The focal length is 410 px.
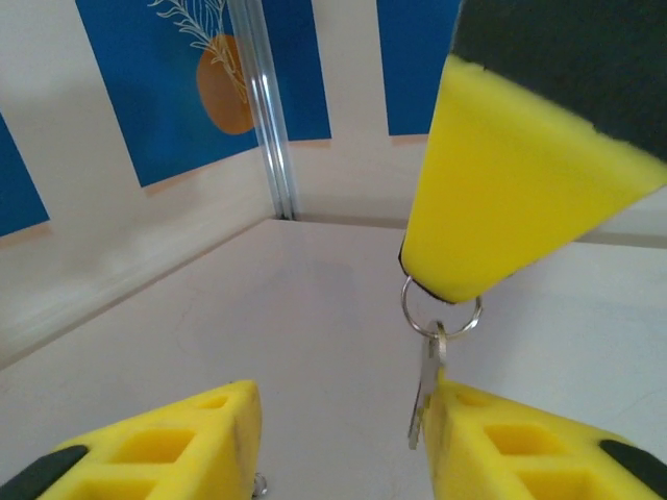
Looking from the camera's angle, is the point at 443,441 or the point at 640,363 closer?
the point at 443,441

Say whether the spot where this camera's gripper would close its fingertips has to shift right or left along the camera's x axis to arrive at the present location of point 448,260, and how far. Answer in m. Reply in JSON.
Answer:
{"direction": "right", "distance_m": 0.019}

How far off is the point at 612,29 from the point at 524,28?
1.1cm

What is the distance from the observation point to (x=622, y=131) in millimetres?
54

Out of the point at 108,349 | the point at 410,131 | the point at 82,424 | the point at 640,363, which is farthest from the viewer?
the point at 410,131

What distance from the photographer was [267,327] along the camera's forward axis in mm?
435

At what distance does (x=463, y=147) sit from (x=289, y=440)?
11.12 inches

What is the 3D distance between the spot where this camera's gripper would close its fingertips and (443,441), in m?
0.026

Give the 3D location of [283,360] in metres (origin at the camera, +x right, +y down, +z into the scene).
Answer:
(-0.046, 0.103, 0.379)

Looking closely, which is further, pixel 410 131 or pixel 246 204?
pixel 246 204

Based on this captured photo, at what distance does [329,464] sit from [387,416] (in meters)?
0.055

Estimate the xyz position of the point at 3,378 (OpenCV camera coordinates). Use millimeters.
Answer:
(-343, 134, 421)

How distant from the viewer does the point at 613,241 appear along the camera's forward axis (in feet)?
1.745

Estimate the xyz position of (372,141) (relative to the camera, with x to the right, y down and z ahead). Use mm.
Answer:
(63, -178, 672)

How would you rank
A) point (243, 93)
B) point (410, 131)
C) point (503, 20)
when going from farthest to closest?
point (243, 93) → point (410, 131) → point (503, 20)

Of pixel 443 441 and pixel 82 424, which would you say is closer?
pixel 443 441

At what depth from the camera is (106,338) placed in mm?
463

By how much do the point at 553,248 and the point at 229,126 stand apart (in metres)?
0.707

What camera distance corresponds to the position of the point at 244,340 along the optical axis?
0.419 metres

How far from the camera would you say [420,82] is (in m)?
0.594

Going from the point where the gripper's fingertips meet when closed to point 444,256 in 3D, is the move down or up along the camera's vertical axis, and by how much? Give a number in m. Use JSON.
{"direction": "up", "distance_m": 0.034}

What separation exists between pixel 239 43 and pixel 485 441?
2.502 ft

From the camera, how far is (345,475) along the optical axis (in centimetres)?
26.1

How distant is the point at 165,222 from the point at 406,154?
1.267ft

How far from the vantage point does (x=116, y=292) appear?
21.92 inches

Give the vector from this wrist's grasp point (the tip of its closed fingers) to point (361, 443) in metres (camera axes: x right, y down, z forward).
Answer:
(0.017, 0.099, 0.189)

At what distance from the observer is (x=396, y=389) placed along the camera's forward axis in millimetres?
324
